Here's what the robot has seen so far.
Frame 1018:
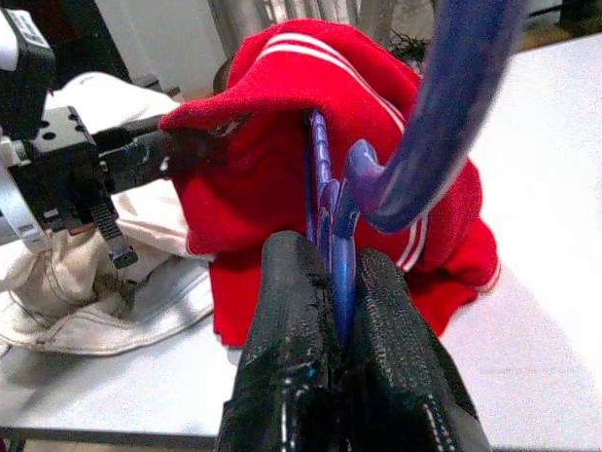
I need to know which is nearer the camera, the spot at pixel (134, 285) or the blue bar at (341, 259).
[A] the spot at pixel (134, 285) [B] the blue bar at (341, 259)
B
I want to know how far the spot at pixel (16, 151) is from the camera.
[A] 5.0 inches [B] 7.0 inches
B
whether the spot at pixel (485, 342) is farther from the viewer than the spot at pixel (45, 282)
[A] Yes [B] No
B
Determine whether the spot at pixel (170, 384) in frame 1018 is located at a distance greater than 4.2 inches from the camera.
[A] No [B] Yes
B
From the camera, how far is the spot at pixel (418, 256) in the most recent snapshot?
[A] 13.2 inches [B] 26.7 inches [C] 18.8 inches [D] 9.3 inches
D
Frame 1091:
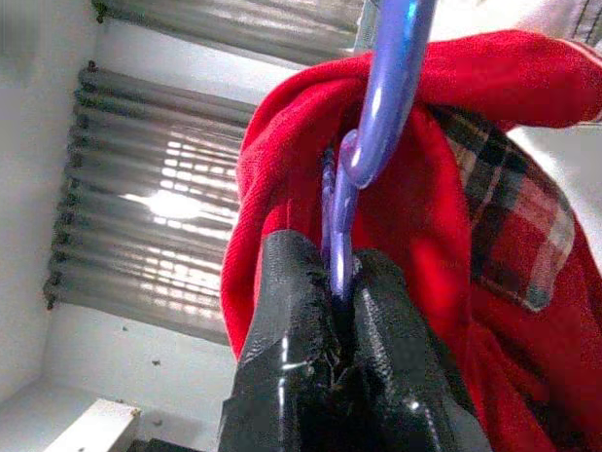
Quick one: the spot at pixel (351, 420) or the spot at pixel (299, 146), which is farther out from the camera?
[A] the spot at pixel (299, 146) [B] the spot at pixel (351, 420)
A
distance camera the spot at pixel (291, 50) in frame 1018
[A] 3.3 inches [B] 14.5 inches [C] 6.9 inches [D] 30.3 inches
C
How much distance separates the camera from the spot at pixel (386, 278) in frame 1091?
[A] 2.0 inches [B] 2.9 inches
B
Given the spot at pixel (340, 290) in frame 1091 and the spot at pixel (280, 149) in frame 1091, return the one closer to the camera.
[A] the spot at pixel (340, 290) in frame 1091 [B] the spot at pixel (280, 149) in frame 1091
A
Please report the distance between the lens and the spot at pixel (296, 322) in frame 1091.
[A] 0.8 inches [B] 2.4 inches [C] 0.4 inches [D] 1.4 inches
B
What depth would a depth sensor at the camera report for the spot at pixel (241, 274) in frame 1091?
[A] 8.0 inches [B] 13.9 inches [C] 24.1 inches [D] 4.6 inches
D
